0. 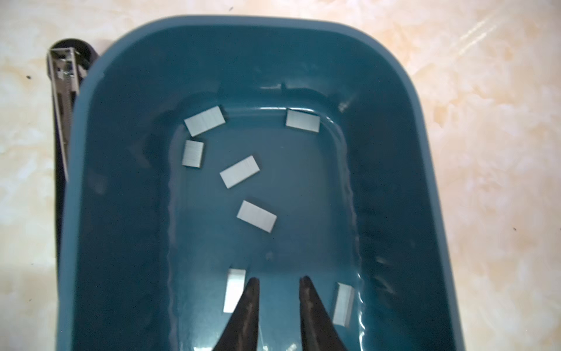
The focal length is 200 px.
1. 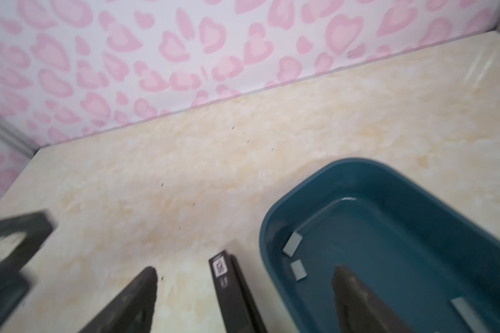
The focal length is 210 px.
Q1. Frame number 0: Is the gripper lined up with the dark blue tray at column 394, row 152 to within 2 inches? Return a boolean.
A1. False

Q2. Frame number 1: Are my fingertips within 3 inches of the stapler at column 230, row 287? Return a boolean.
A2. False

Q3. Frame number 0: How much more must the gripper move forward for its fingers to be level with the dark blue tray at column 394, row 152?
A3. 2.0 inches

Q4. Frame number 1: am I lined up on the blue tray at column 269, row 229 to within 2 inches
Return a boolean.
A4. False

